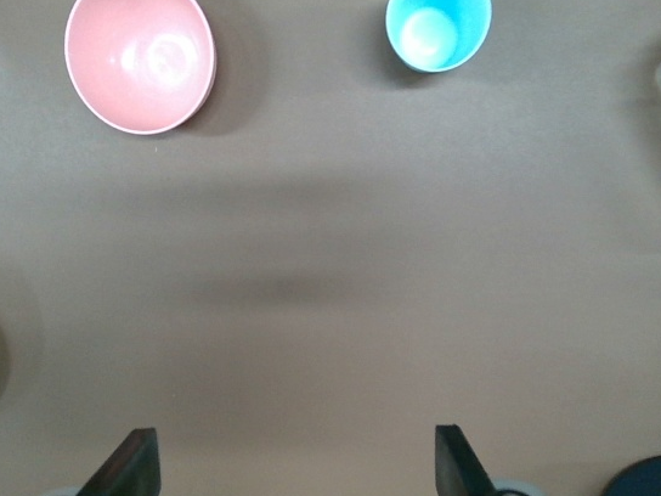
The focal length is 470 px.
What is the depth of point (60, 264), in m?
0.525
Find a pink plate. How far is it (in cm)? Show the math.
Pixel: (139, 40)
Edges: (73, 84), (204, 18)
Apparent span = sqrt((204 - 73)^2 + (84 - 18)^2) = 147 px
Actual span: about 13.3 cm
Depth = focal length * actual span / apparent span = 470 * 13.3 / 147 = 42.5 cm
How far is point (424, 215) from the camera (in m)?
0.465
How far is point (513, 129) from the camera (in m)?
0.437
